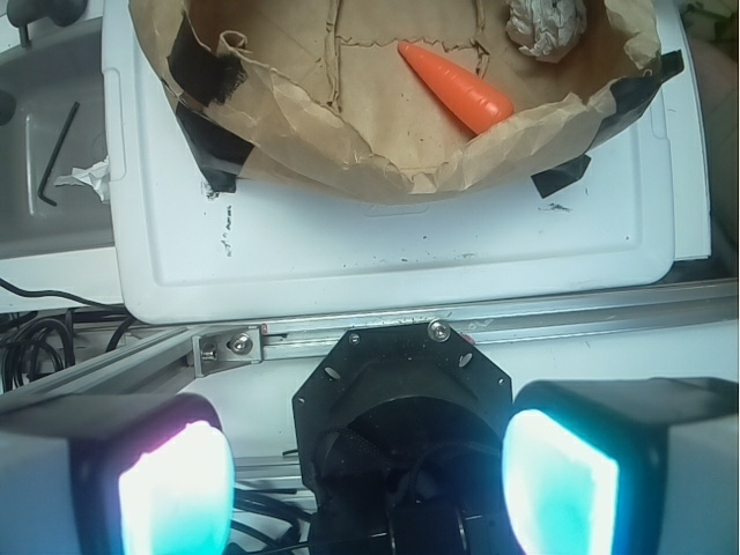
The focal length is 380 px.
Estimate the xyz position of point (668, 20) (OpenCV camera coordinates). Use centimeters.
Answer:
(28.6, -23.6, 29.7)

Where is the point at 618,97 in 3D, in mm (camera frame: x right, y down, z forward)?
(116, -80, 155)

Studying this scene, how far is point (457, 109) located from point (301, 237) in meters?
0.15

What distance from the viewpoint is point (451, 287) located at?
29.2 cm

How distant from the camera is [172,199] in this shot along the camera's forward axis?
29.4 centimetres

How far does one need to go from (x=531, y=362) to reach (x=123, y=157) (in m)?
0.36

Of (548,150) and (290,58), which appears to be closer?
(548,150)

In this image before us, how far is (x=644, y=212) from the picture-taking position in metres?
0.29

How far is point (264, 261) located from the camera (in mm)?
292

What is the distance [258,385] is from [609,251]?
0.30 metres

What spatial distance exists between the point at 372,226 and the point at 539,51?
176mm

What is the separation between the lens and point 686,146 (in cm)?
29.5

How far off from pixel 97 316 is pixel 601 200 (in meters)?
0.43

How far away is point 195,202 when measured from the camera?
29.4 cm

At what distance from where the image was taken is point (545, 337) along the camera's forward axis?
291mm

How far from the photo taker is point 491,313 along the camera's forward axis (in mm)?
292

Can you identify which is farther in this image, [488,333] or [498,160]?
[488,333]

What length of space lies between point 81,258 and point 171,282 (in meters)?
0.10

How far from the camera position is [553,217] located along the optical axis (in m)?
0.29

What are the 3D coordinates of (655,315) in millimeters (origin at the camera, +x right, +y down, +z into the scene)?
(243, 26, 289)
